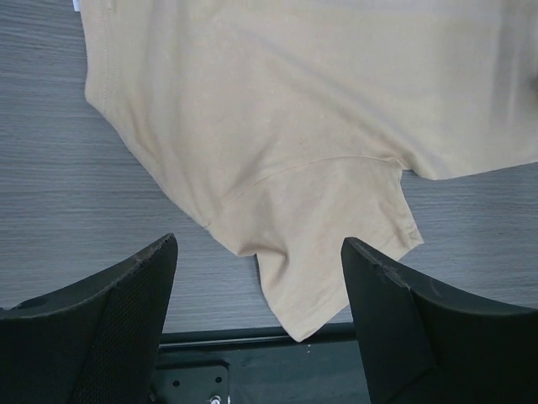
1. To line up with the gripper, should the sleeve at x=294, y=219 travel right or left across the picture?
left
2. So in this frame, is the tan cloth at x=277, y=117 off to the right or the left of the gripper?
right
3. Down or up in the picture: which way must the sleeve at x=294, y=219 go to end up at the tan cloth at x=277, y=117?
up
